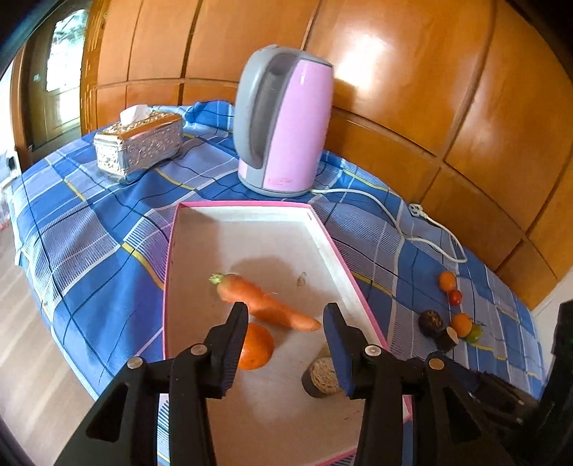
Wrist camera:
closer: the white tray floor located at (272, 265) or pixel (419, 112) ... The white tray floor located at (272, 265)
real distance pixel (255, 347) to the white tray floor located at (272, 265) ... 12 centimeters
pixel (255, 347) vs pixel (367, 110) nearer ... Pixel (255, 347)
nearer to lens (pixel (264, 288) / pixel (118, 360)) ... Pixel (118, 360)
depth to pixel (387, 97) ... 36 centimeters
depth reading for pixel (139, 309) ... 17 centimeters
pixel (139, 309) to pixel (118, 360) dist ... 6 centimeters
d(pixel (419, 112), pixel (264, 288)) ... 49 centimeters
